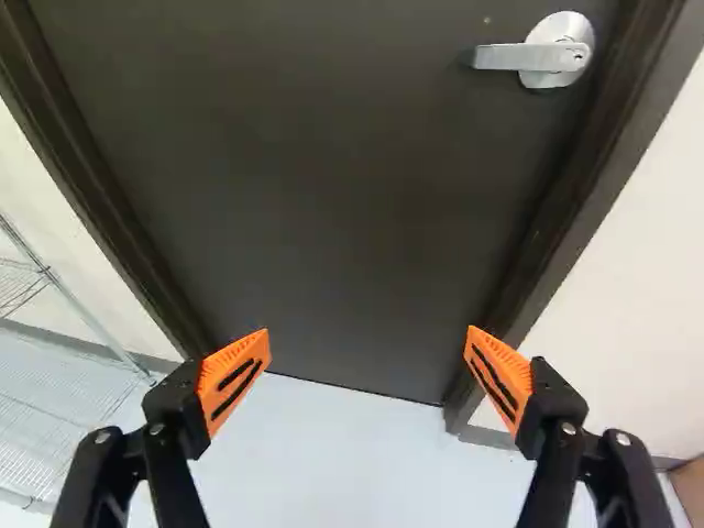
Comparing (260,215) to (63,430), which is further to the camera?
(63,430)

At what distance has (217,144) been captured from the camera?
1.587ft

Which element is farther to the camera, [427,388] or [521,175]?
[427,388]

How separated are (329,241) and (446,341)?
1.382 ft

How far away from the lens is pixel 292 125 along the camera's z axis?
440 mm

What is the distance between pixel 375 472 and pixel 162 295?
0.82 metres

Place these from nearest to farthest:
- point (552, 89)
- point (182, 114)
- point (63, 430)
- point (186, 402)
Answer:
point (186, 402) < point (552, 89) < point (182, 114) < point (63, 430)

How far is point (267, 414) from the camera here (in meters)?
0.93

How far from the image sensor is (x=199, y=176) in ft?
1.74

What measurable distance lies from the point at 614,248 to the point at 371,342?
1.928 feet

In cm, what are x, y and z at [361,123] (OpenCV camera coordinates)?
(0.1, -24.1, 41.8)

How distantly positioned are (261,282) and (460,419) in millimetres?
735

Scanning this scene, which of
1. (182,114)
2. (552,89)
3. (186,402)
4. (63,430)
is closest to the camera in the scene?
(186,402)

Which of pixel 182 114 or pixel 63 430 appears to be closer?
pixel 182 114

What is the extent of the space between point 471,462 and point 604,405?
1.396 ft

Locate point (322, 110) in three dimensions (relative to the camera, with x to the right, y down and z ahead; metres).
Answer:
(-0.060, -0.261, 0.417)

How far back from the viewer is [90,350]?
106.2cm

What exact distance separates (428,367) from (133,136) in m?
0.92

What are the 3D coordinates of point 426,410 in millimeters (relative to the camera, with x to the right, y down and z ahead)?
(239, 498, 957)

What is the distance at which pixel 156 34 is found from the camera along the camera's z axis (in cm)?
38.3

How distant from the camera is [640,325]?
482mm

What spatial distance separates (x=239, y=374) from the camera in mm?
153

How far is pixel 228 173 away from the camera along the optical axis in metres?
0.52
